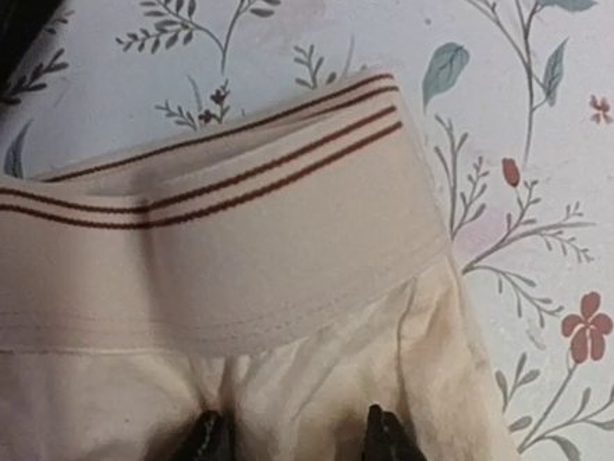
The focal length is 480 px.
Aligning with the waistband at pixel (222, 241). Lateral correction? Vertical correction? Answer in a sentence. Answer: To point right at the waistband, I need to shift 0.015 m to the left and 0.037 m up.
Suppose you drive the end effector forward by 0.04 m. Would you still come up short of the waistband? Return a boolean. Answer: false
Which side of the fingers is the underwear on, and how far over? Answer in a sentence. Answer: Relative to the jaws, the side-to-side position of the underwear is 0.009 m to the left.
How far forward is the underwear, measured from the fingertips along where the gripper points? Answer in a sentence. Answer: The underwear lies ahead of the gripper tips, along the gripper axis, by 0.016 m.
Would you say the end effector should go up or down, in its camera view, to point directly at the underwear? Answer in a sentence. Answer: For pointing at the underwear, the required shift in the wrist image is up.
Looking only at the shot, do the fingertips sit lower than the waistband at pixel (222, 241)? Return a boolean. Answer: True.
